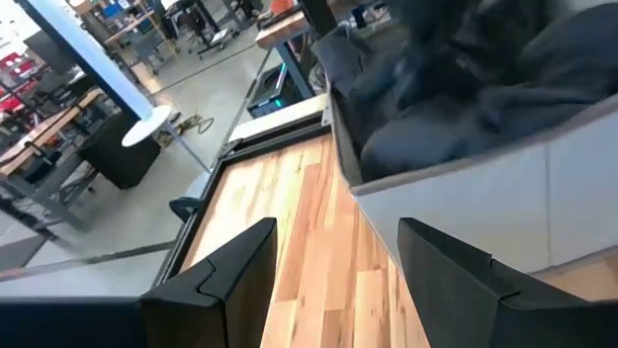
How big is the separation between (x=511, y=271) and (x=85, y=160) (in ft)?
13.601

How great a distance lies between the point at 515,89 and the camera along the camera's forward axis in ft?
0.888

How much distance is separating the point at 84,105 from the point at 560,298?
14.551 feet

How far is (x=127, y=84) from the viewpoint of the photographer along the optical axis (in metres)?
2.369

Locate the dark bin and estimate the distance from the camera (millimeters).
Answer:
(462, 194), 235 millimeters

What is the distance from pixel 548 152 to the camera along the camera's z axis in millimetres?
215

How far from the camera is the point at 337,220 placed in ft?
1.790

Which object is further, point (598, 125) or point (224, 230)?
point (224, 230)

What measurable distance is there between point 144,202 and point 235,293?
365.0 centimetres

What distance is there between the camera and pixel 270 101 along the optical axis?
2.011 meters

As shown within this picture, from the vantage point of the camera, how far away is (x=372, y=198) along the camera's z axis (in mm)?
238

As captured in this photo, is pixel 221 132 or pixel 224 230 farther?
pixel 221 132

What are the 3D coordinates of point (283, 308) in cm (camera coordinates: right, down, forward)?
(-3.6, 19.4, 47.1)

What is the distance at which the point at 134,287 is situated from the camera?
94.16 inches

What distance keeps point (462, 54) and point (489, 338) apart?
284 mm

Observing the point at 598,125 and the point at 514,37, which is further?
the point at 514,37

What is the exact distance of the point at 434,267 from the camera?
0.081 metres

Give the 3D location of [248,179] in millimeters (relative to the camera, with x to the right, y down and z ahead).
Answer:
(-141, 13, 767)
